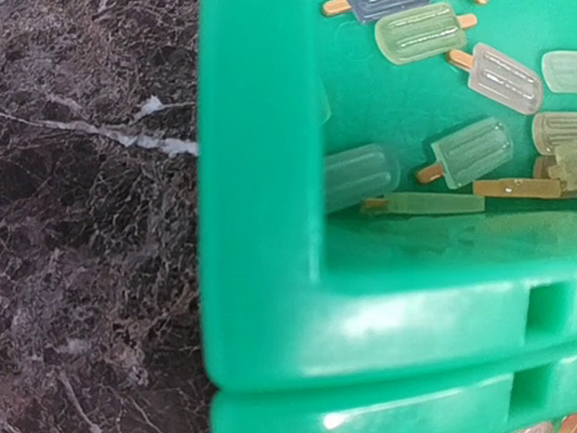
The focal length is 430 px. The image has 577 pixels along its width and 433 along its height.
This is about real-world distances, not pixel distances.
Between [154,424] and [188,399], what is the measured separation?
0.019 metres

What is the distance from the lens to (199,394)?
5.99 inches

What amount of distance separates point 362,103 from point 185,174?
72mm

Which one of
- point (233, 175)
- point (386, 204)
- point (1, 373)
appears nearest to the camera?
point (233, 175)

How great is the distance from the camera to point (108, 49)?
15.6 centimetres

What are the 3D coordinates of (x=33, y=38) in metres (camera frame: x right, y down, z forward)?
(-0.111, -0.079, 0.155)

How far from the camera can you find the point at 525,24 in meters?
0.121

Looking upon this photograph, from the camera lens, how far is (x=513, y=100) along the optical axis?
0.396 feet

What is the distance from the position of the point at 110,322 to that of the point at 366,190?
0.108m

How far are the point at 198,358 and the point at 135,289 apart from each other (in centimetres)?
3.5

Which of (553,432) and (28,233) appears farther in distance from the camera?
(28,233)

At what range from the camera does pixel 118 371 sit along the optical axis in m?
0.151

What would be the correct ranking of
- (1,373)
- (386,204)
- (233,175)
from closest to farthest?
(233,175) → (386,204) → (1,373)

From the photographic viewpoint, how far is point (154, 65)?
0.156 m

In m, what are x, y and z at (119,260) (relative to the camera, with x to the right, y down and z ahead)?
(-0.063, 0.017, 0.153)

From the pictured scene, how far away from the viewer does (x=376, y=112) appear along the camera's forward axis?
0.116 meters

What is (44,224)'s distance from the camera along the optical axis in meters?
0.152

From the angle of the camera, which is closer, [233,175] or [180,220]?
[233,175]

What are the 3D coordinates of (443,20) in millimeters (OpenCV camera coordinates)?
(47, -59, 115)

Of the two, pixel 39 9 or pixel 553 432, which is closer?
pixel 553 432

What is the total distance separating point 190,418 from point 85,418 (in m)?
0.046

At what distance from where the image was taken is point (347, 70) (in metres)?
0.114

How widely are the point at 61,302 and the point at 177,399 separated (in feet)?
0.195
